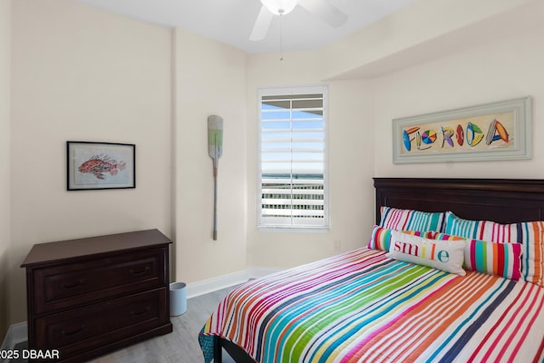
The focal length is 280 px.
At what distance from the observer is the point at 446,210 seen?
8.36 ft

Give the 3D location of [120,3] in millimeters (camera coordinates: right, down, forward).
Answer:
(-1335, -1568, 2492)

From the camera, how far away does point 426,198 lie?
2693mm

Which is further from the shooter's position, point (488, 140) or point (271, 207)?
point (271, 207)

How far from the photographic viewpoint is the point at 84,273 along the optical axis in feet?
6.68

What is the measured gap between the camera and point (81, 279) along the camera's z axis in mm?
2023

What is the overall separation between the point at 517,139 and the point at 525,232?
0.73 metres

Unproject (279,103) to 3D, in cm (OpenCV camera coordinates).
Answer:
(10, -95, 346)

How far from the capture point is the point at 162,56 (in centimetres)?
295

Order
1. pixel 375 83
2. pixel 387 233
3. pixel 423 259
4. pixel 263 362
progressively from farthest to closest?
1. pixel 375 83
2. pixel 387 233
3. pixel 423 259
4. pixel 263 362

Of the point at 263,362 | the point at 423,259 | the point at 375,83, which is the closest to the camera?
the point at 263,362

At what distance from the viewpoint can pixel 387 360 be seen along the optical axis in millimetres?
1136

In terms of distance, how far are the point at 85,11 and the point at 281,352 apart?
10.2 ft

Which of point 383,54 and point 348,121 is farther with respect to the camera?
point 348,121

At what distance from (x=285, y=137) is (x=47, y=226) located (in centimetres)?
245

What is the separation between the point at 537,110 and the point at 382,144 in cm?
133

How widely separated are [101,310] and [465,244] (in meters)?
2.74

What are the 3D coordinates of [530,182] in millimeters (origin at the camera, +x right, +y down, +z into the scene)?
(1892, 10, 2039)

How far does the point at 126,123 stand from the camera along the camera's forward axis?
2.74 metres

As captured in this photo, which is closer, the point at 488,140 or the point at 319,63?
the point at 488,140

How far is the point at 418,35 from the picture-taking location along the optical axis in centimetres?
237

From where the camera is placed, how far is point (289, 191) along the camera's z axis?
3.42m

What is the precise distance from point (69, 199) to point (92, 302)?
94 centimetres
